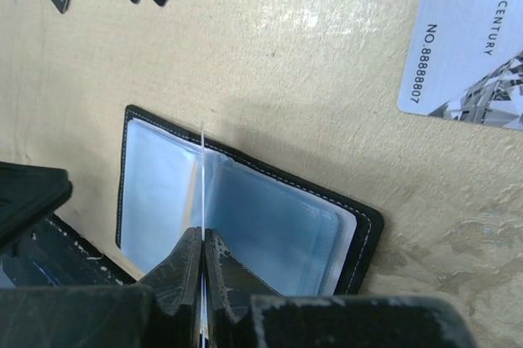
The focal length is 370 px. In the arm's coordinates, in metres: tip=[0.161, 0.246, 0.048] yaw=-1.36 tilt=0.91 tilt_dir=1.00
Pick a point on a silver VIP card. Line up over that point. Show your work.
Silver VIP card: pixel (480, 77)
Where the gripper would land: (253, 219)
Gap right in the picture: about 0.080 m
Gap up in the picture: about 0.063 m
Picture right, in the arm's axes = (cos(yaw), sin(yaw)) = (cos(-1.36), sin(-1.36)) = (0.209, -0.978)
Picture up, in the arm's axes = (-sin(yaw), cos(yaw)) = (0.978, 0.209)
Move = gap right * picture right + gap up * picture up = 0.080 * (0.209, -0.978) + 0.063 * (0.978, 0.209) = (0.078, -0.065) m
Goal = tip + move = (0.161, 0.246) + (0.078, -0.065) = (0.239, 0.181) m
Length of the move = sqrt(0.078^2 + (-0.065)^2) = 0.102 m
Lined up already (within 0.02 m)? 0.102 >= 0.02, so no
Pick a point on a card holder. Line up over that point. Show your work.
Card holder: pixel (300, 232)
Where the gripper would land: (253, 219)
Gap right in the picture: about 0.023 m
Gap up in the picture: about -0.002 m
Picture right, in the arm's axes = (cos(yaw), sin(yaw)) = (cos(-1.36), sin(-1.36)) = (0.209, -0.978)
Picture up, in the arm's axes = (-sin(yaw), cos(yaw)) = (0.978, 0.209)
Move = gap right * picture right + gap up * picture up = 0.023 * (0.209, -0.978) + (-0.002) * (0.978, 0.209) = (0.003, -0.023) m
Goal = tip + move = (0.161, 0.246) + (0.003, -0.023) = (0.164, 0.223) m
Length of the move = sqrt(0.003^2 + (-0.023)^2) = 0.023 m
Lined up already (within 0.02 m)? 0.023 >= 0.02, so no
